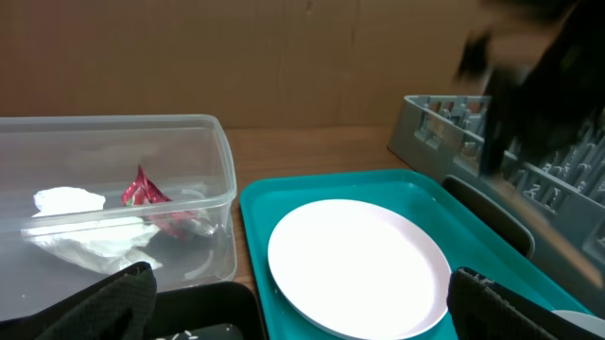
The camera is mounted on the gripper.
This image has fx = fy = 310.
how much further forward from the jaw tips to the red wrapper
roughly 23.1 cm
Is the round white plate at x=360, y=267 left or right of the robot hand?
right
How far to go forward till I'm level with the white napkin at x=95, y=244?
roughly 14.2 cm
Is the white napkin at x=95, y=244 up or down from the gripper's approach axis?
down
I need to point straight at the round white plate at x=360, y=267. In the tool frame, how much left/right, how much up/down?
6.0 cm to the right, then 15.9 cm down
